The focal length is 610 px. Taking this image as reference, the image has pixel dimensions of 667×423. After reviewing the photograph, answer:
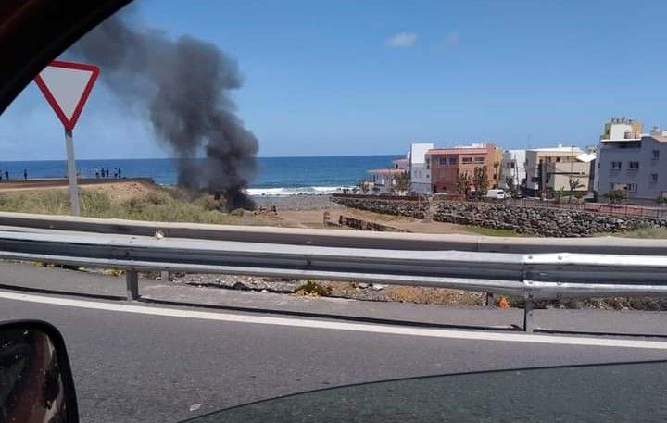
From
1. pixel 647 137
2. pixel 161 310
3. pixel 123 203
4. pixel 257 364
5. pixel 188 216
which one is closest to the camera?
pixel 257 364

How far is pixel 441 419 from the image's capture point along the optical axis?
2.03 meters

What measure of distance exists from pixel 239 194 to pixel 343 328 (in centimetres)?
5847

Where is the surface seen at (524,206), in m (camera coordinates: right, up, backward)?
(21.00, 0.51, -66.81)

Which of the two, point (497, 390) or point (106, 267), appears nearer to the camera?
point (497, 390)

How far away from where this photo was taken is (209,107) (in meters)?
67.8

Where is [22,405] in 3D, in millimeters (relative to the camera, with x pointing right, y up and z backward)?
(-747, -468, -1463)

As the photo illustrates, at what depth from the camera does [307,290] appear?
21.2 feet

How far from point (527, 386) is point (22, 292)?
18.9 ft

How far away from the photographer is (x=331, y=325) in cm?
518

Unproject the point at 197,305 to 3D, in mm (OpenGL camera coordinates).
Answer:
(-1301, -906, -5836)

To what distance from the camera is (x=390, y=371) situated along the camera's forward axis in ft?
13.5

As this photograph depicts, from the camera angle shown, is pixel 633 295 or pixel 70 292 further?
pixel 70 292

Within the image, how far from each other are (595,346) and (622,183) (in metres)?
75.3

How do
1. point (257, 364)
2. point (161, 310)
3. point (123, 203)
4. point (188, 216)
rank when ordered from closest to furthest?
point (257, 364)
point (161, 310)
point (188, 216)
point (123, 203)

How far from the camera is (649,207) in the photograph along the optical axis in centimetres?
6081

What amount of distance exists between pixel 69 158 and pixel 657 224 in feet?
163

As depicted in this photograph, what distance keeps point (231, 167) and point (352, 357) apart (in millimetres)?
62494

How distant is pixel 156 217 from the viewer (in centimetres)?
1359

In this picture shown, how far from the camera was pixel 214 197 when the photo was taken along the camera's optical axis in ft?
181

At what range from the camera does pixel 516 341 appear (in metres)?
4.71

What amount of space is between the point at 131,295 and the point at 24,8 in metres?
4.96

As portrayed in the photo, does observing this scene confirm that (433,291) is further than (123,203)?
No
